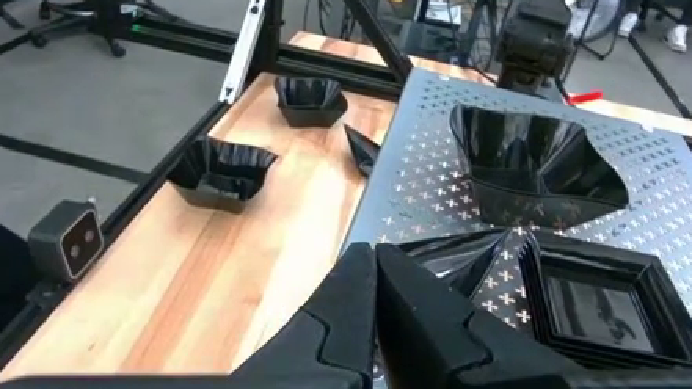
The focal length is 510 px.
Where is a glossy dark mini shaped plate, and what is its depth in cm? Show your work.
Location: (218, 173)
Opposite edges: (176, 166), (262, 184)
Size in pixels = sqrt((262 - 176)**2 + (184 - 166)**2) = 88 px
Real size ~ 8.4 cm
Depth = focal length * real size / size in pixels = 510 * 8.4 / 88 = 48.7 cm
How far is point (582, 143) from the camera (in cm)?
31.1
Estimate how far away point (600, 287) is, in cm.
22.8
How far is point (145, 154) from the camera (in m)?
2.02
